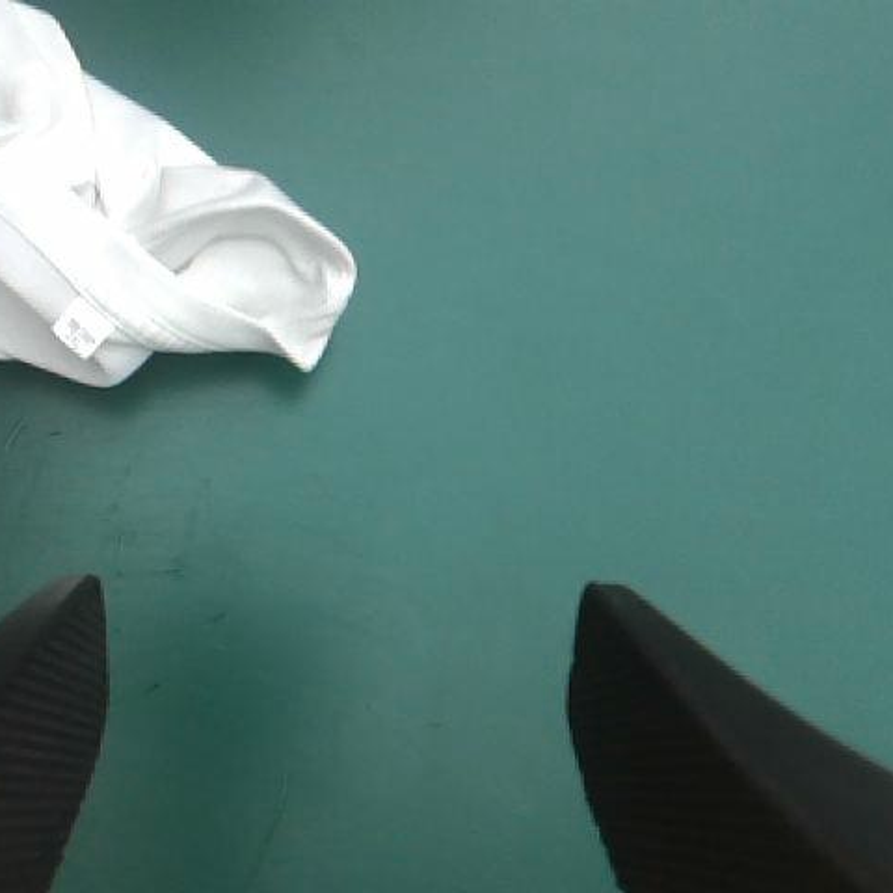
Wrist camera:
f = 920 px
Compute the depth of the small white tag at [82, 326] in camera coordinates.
Approximately 31.3 cm.
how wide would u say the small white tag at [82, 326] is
Best guess: 1.6 cm.
